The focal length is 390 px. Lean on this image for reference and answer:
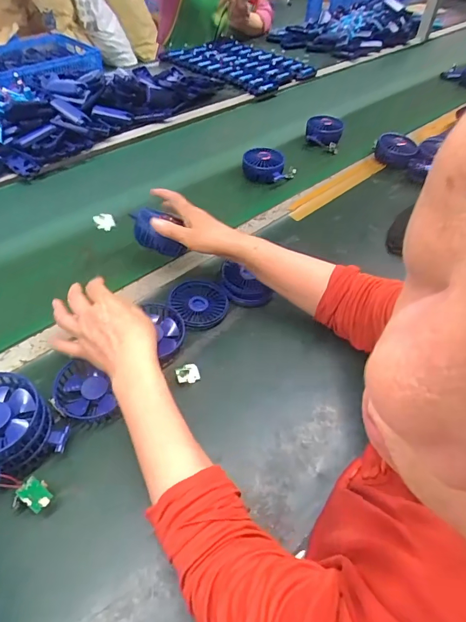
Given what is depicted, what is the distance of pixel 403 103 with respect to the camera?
1142mm

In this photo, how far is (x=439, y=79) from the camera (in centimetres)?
126.6

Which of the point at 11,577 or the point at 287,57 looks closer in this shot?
the point at 11,577

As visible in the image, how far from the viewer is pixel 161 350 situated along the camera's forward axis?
51.9cm

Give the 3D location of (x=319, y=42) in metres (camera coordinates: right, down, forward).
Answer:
(0.320, -0.990, 1.453)

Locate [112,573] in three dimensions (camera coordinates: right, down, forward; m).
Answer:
(-0.116, 0.252, 0.379)

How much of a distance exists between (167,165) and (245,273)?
47.2 centimetres

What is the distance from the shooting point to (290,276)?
542 mm

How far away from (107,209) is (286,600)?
2.370 feet

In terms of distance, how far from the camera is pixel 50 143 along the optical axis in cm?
82.1

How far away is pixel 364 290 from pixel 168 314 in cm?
26.7

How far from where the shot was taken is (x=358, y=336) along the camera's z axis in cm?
52.7

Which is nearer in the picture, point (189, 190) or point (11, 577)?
point (11, 577)

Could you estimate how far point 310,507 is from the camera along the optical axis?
0.42 metres

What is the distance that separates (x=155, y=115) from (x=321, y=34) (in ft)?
3.01

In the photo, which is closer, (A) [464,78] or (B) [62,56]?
(A) [464,78]

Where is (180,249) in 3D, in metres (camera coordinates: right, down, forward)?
(-0.078, -0.092, 0.584)

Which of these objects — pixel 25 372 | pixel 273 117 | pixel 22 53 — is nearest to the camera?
pixel 25 372

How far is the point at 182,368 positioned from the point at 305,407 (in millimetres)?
165

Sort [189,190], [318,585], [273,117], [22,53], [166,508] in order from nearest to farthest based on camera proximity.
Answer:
[318,585]
[166,508]
[189,190]
[273,117]
[22,53]

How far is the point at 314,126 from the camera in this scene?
92.9 cm

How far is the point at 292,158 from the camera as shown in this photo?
87.5 cm

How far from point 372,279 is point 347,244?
0.755 feet
